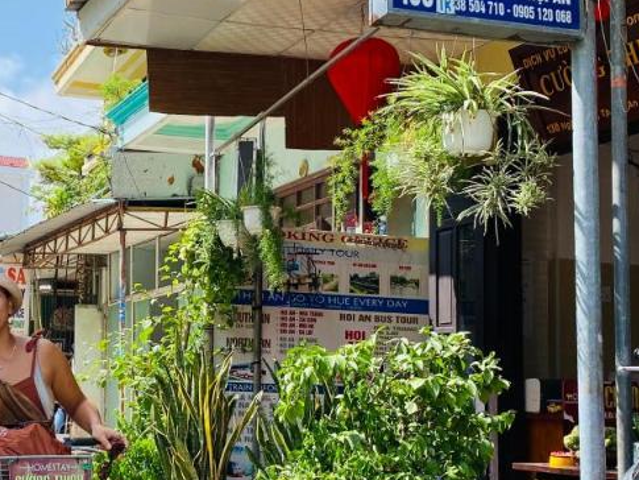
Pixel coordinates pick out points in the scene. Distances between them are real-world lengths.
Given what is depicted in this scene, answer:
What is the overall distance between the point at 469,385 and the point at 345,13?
4.47m

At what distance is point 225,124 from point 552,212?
268 inches

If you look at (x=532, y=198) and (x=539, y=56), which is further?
(x=539, y=56)

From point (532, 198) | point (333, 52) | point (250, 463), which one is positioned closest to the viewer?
point (532, 198)

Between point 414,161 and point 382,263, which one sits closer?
point 414,161

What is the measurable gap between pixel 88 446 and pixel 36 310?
16.6 m

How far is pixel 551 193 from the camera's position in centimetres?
908

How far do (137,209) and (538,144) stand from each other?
7223 millimetres

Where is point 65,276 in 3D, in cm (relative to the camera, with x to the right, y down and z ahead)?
(-446, 63, 2014)

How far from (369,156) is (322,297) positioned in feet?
3.52

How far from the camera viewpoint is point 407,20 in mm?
4408

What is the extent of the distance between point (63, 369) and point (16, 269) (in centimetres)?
1329

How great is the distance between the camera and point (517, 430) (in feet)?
27.2

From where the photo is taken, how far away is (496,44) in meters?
8.84

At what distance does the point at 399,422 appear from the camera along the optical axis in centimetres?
477

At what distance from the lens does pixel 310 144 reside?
925 cm

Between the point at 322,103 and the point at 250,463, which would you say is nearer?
the point at 250,463

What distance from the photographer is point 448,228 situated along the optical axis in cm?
828

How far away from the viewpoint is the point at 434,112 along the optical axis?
5.66 meters

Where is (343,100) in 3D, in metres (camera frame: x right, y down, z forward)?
(0.16, -0.98, 8.42)

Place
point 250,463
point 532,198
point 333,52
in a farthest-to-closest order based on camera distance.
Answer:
point 333,52, point 250,463, point 532,198

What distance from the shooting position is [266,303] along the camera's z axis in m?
8.39

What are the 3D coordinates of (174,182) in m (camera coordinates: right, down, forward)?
(-1.52, -0.60, 12.17)
